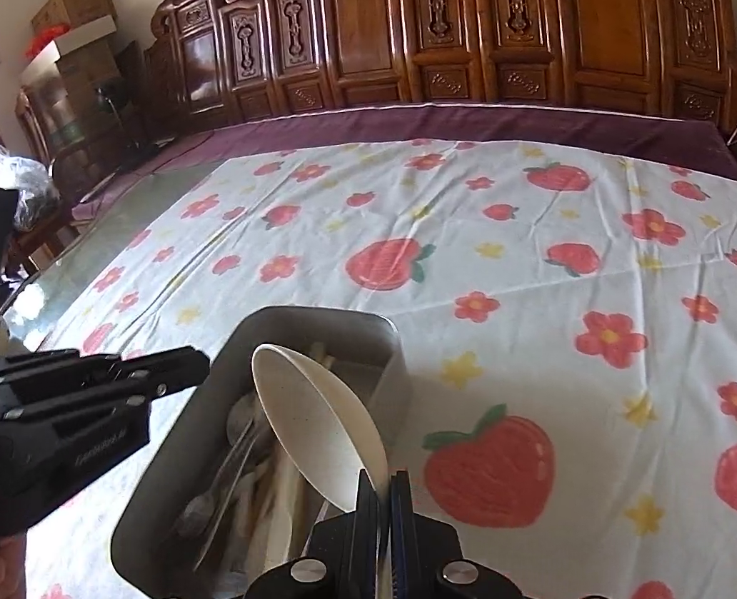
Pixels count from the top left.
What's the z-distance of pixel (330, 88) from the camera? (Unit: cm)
132.2 centimetres
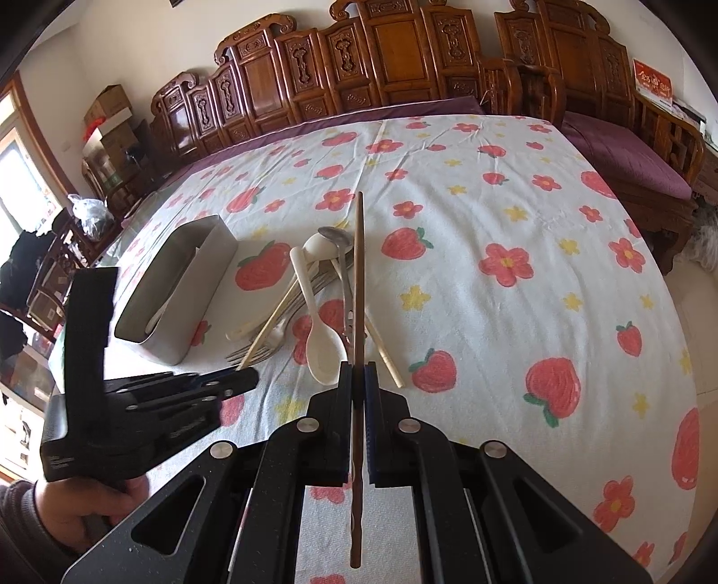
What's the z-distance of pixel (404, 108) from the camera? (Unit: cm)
90.6 centimetres
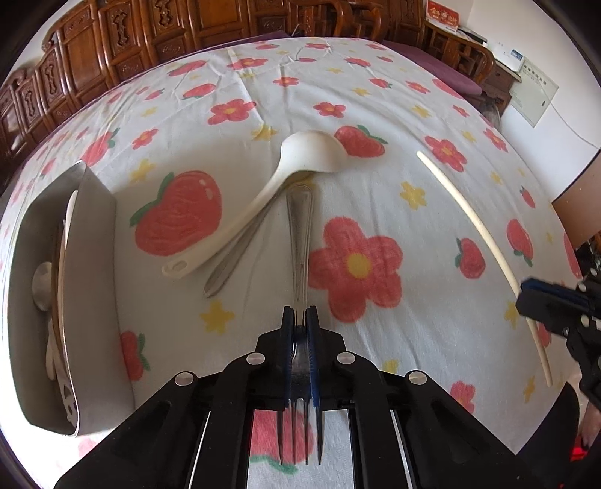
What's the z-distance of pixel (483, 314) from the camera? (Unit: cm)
13.0 centimetres
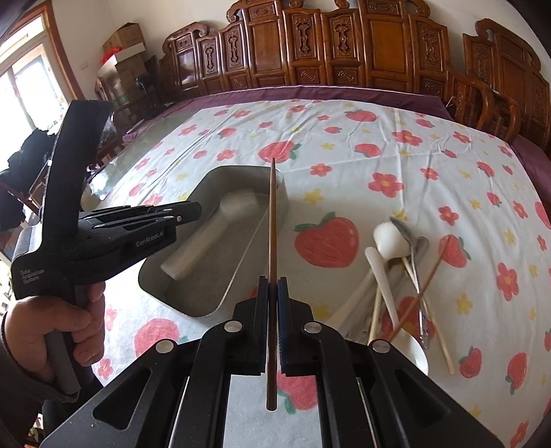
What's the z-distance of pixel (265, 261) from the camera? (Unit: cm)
25.3 centimetres
